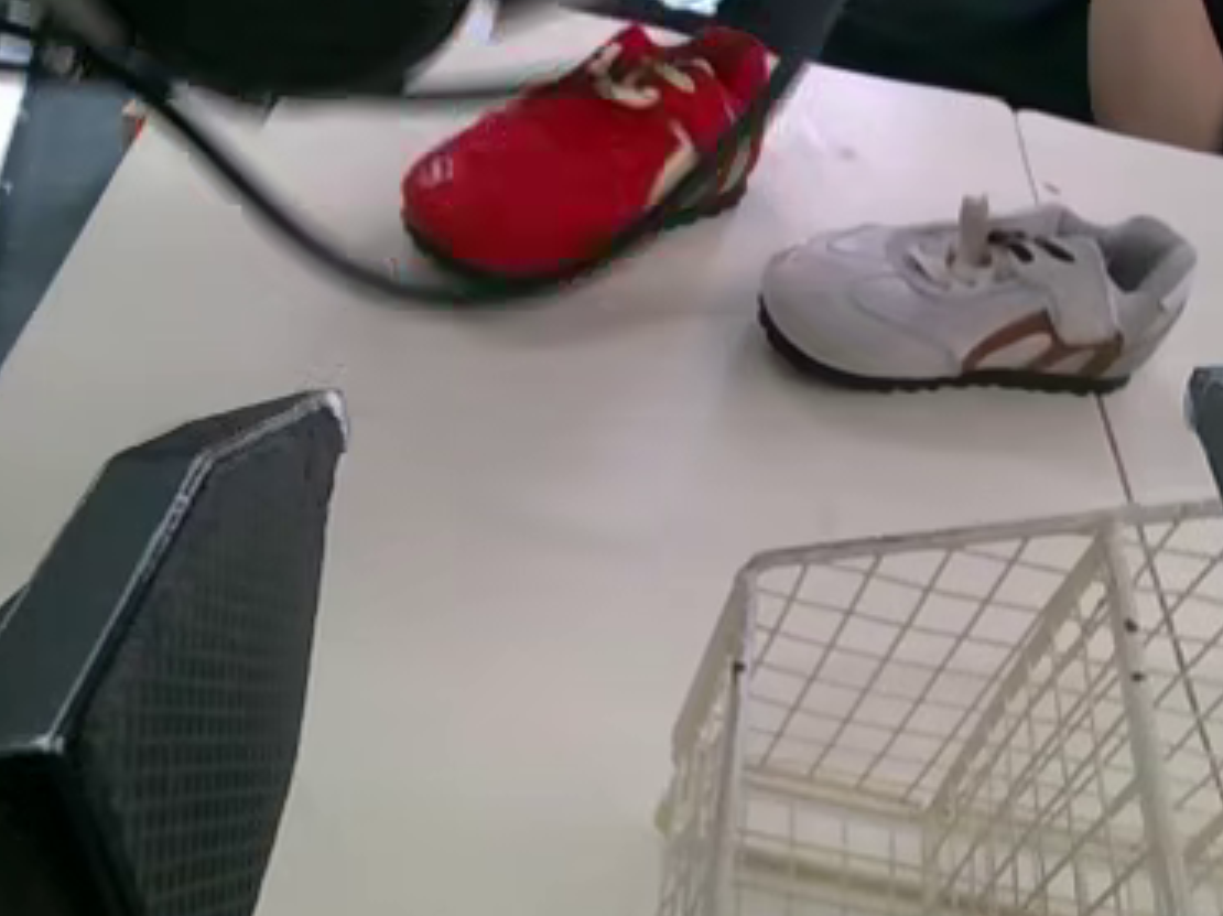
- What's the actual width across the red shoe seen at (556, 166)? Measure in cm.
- 6.5 cm
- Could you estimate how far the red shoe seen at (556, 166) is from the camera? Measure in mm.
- 478 mm
